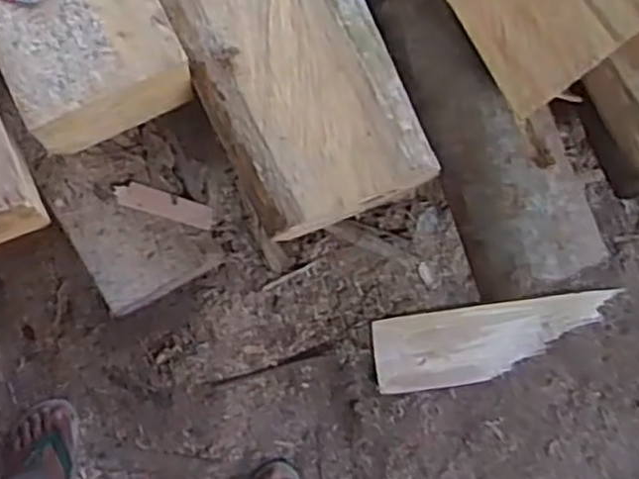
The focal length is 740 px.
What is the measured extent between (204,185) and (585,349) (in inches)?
29.50

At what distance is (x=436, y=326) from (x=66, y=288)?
0.70 m

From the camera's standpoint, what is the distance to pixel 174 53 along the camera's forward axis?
853 mm

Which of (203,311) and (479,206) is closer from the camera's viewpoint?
(479,206)

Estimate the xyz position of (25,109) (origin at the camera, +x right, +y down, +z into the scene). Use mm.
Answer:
(-330, -146, 833)

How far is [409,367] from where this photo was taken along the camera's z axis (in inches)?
52.80

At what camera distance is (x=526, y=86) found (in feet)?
2.79

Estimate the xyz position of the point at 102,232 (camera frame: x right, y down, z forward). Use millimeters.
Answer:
(-330, -11, 1128)

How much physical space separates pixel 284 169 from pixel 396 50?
10.24 inches

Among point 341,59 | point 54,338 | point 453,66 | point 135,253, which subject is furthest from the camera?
point 54,338

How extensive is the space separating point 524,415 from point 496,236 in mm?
547

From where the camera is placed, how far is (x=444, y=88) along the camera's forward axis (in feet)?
3.16

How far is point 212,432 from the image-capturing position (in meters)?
1.40

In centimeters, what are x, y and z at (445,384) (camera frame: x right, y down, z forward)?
(22.8, 26.3, 134.2)

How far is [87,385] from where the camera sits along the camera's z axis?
4.654 ft

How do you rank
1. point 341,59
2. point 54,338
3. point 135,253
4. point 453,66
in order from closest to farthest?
point 341,59 → point 453,66 → point 135,253 → point 54,338

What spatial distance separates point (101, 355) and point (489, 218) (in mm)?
833

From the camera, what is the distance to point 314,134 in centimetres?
88.0

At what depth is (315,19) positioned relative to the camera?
0.86 m

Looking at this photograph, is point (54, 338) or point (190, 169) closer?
point (190, 169)

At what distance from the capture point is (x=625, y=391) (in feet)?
4.43

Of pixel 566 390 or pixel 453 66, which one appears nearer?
pixel 453 66

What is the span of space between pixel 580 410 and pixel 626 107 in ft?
2.11
